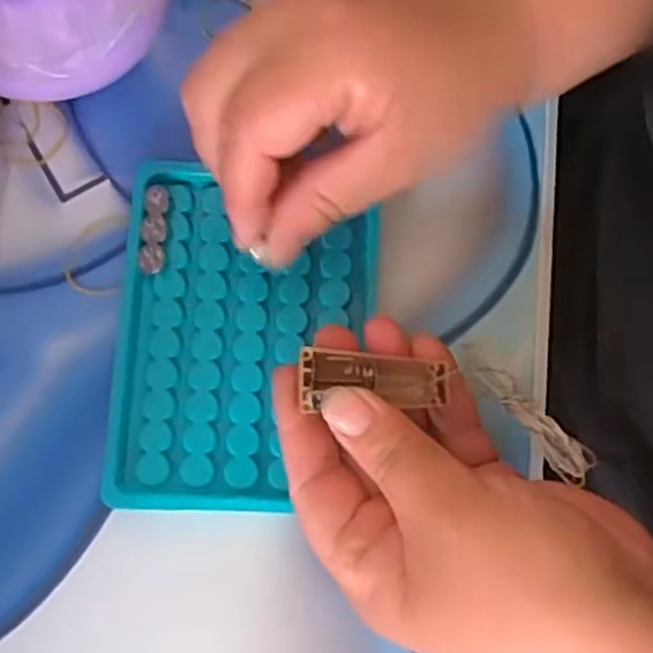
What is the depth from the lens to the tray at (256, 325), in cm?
28.2
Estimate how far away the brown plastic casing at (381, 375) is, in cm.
25.2
